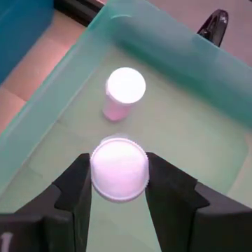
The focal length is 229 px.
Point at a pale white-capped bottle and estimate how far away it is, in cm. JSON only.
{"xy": [119, 169], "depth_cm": 9.4}
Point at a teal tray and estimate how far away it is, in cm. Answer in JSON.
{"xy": [204, 63], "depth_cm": 18.6}
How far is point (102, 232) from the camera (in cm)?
19.1
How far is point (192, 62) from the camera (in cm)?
19.2
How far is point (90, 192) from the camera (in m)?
0.084
